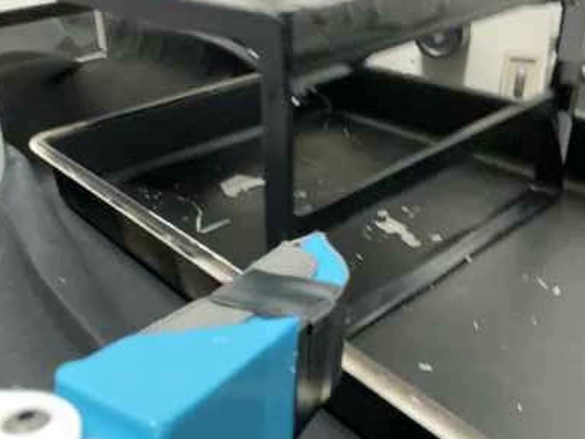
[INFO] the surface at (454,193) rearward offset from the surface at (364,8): 20.5 centimeters
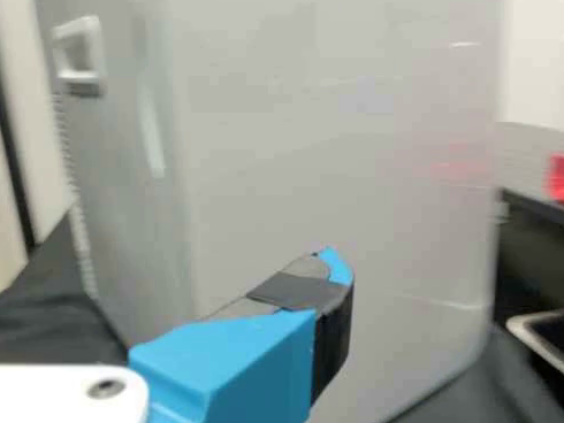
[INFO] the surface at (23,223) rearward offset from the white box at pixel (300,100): 205.3 centimeters
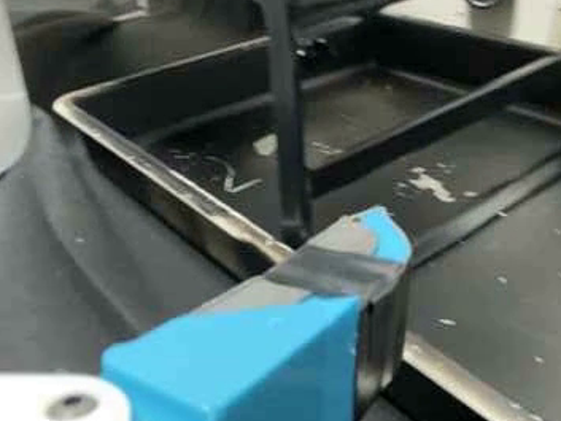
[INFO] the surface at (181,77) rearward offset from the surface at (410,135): 18.5 centimeters
